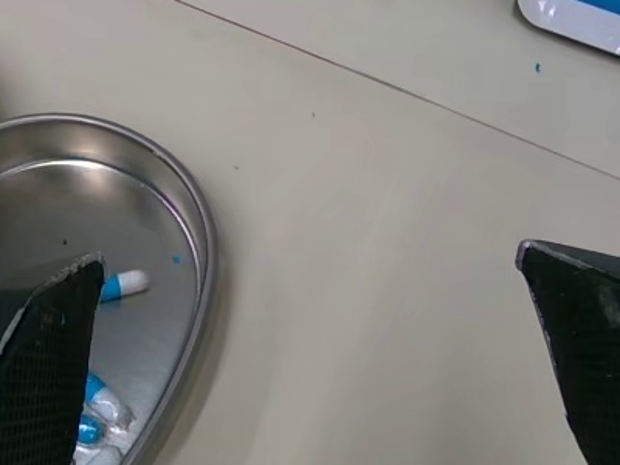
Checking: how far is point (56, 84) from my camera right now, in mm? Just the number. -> 246
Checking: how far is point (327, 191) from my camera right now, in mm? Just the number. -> 240
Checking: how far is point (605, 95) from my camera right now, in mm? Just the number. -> 314
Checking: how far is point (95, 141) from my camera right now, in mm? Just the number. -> 217
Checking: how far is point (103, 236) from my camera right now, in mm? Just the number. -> 210
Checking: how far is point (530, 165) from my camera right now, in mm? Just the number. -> 273
